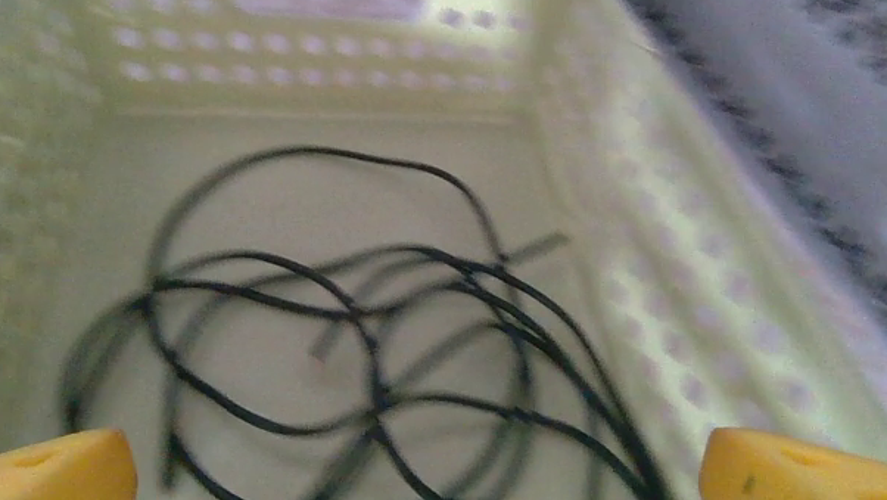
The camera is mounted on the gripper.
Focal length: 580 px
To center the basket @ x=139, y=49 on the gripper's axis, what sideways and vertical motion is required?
To center the basket @ x=139, y=49 on the tool axis, the gripper moves 11.2 centimeters to the left and 4.1 centimeters up.
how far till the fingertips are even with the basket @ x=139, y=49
About 17.5 centimeters along the axis.
